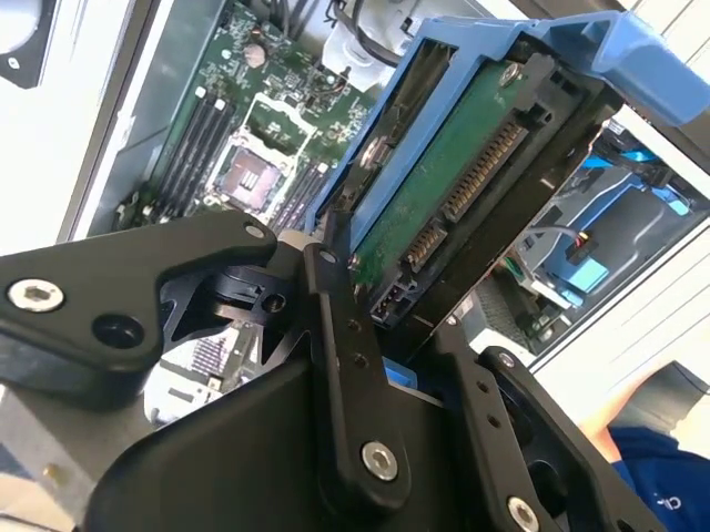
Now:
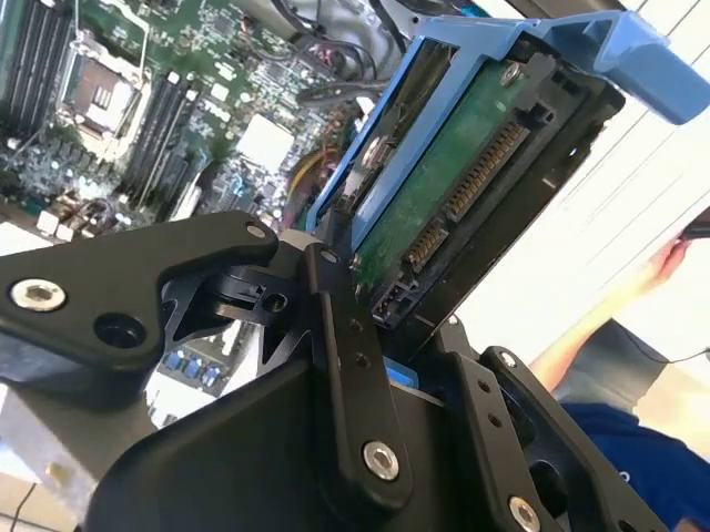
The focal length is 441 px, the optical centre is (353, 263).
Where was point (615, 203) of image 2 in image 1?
[700, 269]
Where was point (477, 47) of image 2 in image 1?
moved
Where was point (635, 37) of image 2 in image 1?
moved
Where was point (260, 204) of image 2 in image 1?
hidden
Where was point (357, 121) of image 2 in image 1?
hidden
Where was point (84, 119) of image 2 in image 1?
[229, 198]
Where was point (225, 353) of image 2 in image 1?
hidden
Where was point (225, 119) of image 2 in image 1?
hidden
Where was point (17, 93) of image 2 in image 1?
[172, 176]
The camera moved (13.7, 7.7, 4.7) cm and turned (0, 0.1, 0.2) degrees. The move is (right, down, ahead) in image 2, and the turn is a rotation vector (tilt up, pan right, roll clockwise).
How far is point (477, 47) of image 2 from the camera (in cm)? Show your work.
Match in image 1: it moved, so can't triangulate
Depth ≈ 11.6 cm
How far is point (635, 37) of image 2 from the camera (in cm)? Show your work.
Match in image 1: it moved, so can't triangulate
Depth ≈ 7.7 cm
